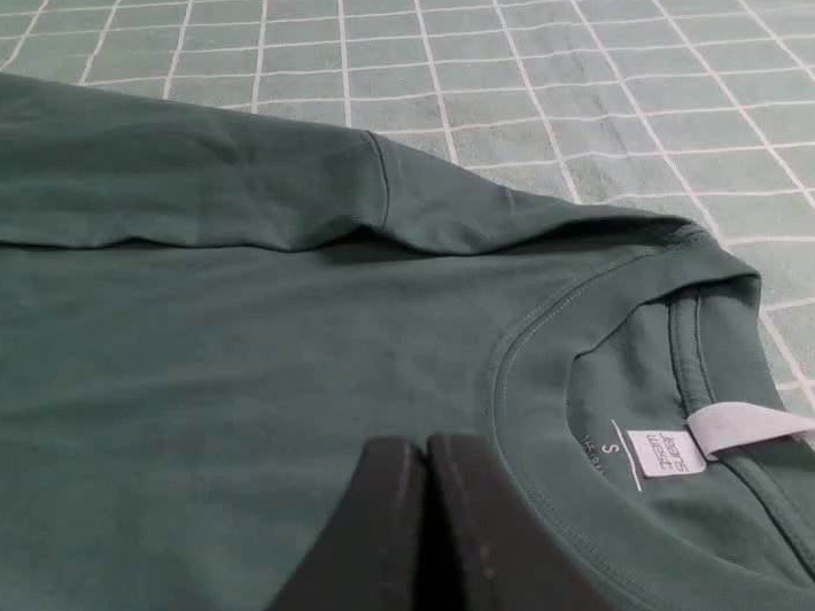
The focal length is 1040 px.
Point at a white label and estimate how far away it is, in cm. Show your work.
Pixel: (668, 450)
Edge pixels: (635, 454), (698, 450)
Apparent span = √((698 − 635)² + (454 − 450)²) = 63 px
Real span ≈ 2.0 cm
Depth = focal length × real span ÷ apparent span = 1040 × 2.0 ÷ 63 = 33.0 cm
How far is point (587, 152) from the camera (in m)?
0.48
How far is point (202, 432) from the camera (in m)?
0.34
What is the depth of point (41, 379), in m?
0.37
